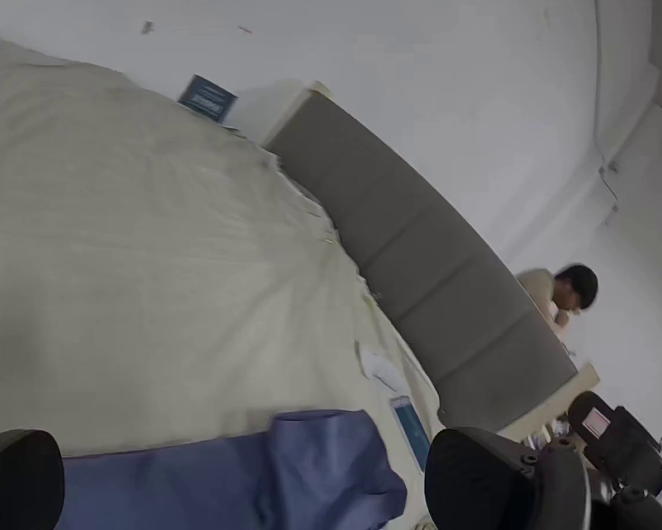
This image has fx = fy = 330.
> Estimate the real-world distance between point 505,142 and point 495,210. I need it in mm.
It's about 924 millimetres.
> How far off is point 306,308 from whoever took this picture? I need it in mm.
Point 306,308 sits about 552 millimetres away.
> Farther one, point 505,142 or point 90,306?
Point 505,142 lies farther out.
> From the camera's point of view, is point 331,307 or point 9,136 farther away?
Point 331,307 is further away.
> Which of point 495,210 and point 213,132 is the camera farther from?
Looks like point 495,210.
